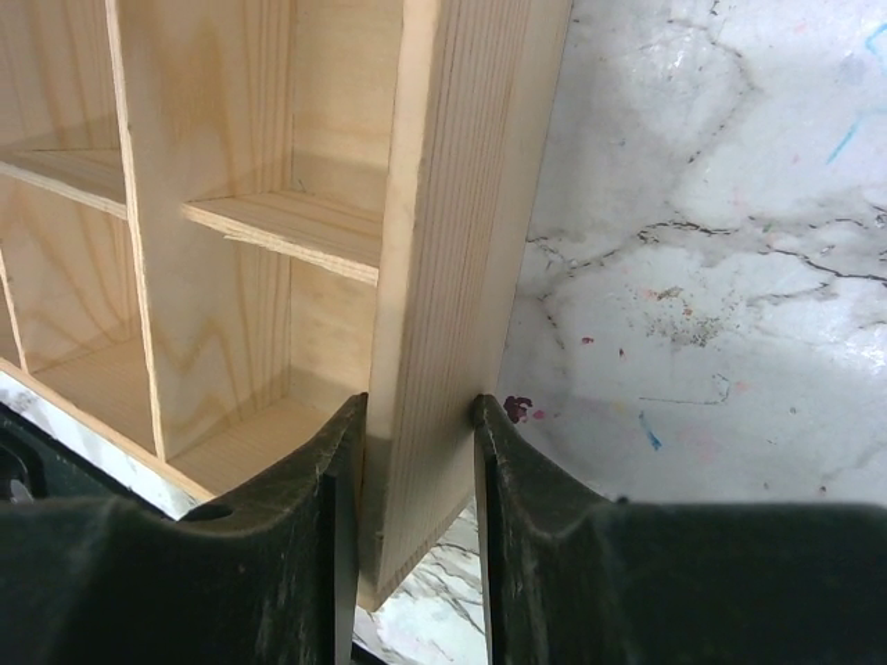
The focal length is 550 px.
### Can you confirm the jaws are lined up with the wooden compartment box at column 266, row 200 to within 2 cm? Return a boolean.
False

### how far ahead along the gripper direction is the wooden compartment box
4.4 cm

